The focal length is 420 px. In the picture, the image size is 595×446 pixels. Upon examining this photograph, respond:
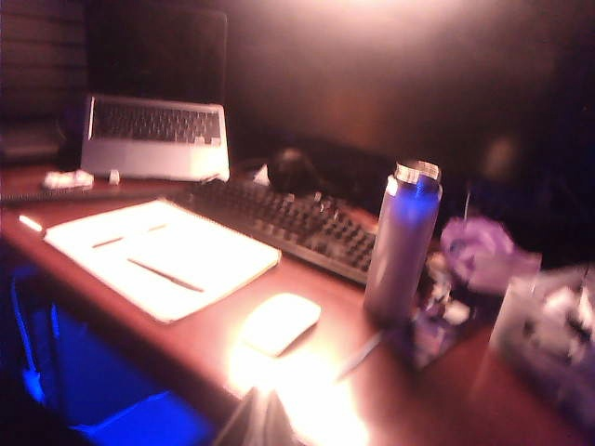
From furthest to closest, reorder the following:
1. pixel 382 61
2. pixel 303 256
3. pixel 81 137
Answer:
pixel 81 137, pixel 382 61, pixel 303 256

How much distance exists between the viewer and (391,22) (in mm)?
797

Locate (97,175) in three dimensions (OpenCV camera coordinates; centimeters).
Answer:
(-45.0, -10.6, 91.6)

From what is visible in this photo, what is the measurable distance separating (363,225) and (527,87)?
359 millimetres

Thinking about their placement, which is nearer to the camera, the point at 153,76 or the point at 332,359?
the point at 332,359

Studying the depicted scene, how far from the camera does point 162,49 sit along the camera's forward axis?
42.18 inches

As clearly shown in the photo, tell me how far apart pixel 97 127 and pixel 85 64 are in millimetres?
300

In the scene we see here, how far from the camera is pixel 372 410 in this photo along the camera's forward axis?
1.388 feet

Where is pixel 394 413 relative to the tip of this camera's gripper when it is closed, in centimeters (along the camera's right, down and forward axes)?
(9.8, 15.0, 32.7)

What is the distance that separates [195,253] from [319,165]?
1.408 feet

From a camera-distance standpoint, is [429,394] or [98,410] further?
[98,410]

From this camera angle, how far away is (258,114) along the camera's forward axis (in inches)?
41.01

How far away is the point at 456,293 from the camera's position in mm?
627

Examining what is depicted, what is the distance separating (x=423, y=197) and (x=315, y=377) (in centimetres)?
23.8

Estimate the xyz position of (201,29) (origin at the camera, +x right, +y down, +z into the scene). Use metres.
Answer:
(-0.256, -0.480, 1.044)

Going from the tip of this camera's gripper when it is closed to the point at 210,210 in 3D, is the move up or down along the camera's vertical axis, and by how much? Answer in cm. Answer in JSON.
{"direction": "up", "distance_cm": 6.4}

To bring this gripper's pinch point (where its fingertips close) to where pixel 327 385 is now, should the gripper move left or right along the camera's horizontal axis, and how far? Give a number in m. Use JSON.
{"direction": "right", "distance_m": 0.033}

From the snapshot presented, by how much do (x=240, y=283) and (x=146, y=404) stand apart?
39.78 inches

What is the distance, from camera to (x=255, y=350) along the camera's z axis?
47.9 centimetres

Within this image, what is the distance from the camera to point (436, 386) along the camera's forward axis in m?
0.464

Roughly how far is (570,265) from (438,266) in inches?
10.94

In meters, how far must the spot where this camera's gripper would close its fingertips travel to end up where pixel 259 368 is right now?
0.383

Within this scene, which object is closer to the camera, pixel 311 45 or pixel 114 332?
pixel 114 332

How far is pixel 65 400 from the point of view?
115.4 cm

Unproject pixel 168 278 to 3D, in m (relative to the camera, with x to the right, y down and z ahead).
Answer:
(-0.189, 0.075, 0.584)

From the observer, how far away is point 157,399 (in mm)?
1389

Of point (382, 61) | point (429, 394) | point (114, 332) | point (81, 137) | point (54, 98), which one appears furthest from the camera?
point (54, 98)
